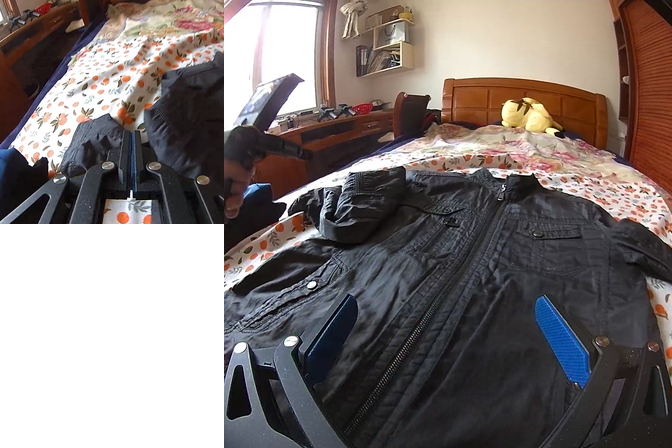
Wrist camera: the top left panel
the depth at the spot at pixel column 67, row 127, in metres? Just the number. 0.372
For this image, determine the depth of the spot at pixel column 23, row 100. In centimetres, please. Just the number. 90.4
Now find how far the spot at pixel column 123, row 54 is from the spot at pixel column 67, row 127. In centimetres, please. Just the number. 35.7
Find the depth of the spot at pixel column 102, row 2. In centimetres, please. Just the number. 114.8
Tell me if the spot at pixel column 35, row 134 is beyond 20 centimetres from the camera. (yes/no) yes
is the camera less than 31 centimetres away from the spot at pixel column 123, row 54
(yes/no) no
